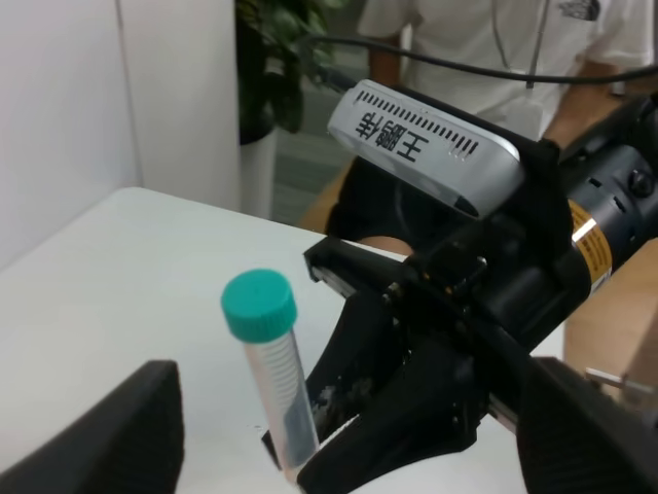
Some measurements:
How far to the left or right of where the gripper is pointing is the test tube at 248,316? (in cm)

Left by 2.5 cm.

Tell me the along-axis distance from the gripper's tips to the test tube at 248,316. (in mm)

34 mm.

